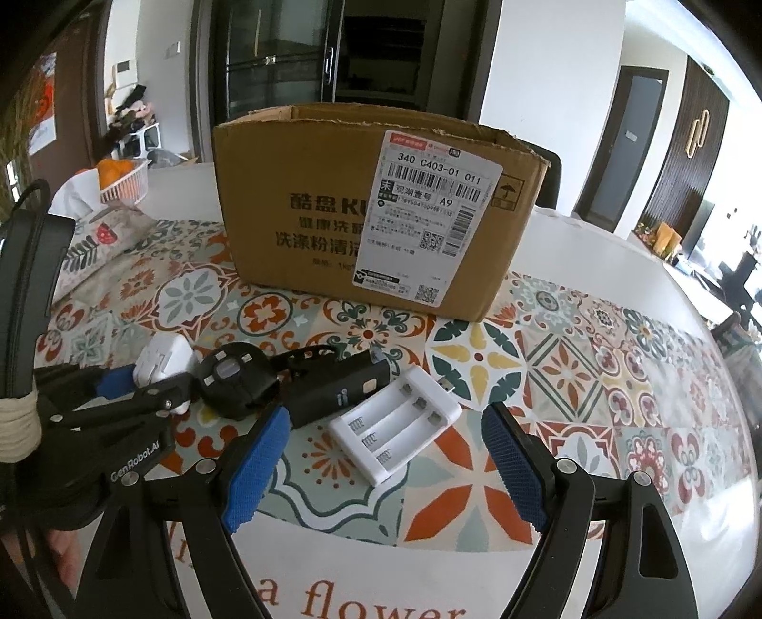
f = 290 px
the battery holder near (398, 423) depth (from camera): 7.2 in
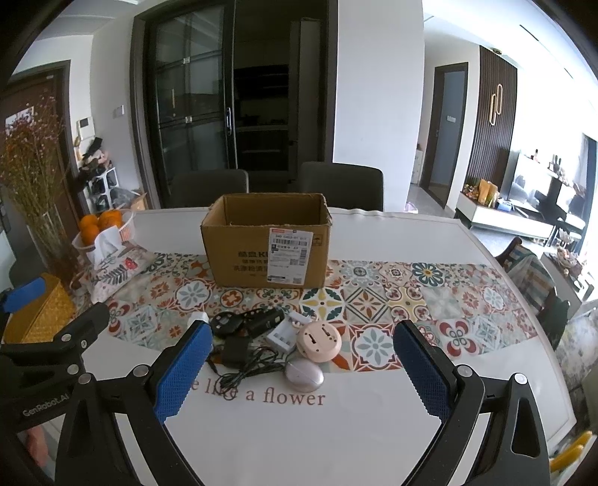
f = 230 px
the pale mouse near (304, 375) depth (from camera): 12.1 in
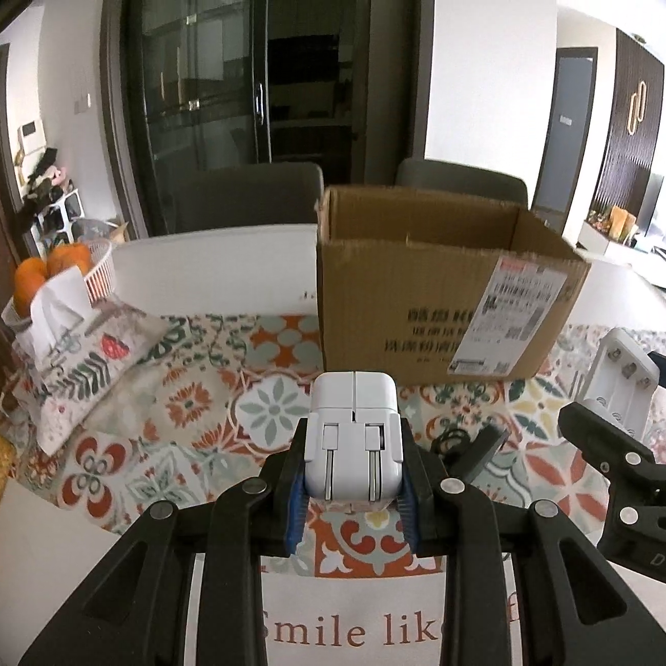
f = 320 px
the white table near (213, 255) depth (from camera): 20.5 in
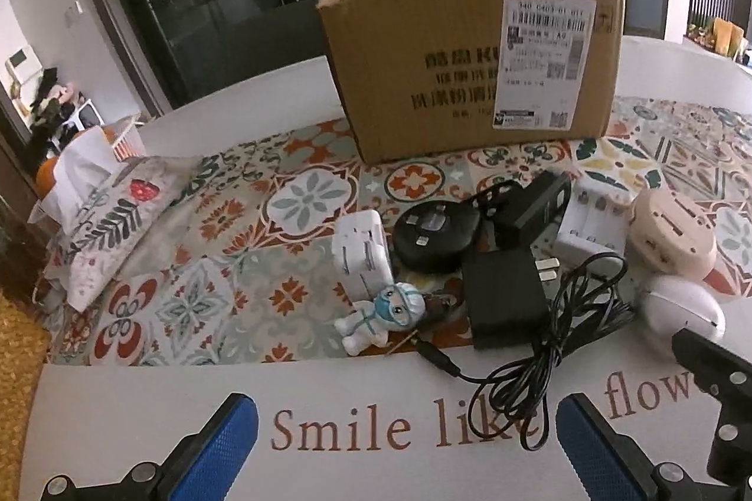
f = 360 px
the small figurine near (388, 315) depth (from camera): 7.8 in
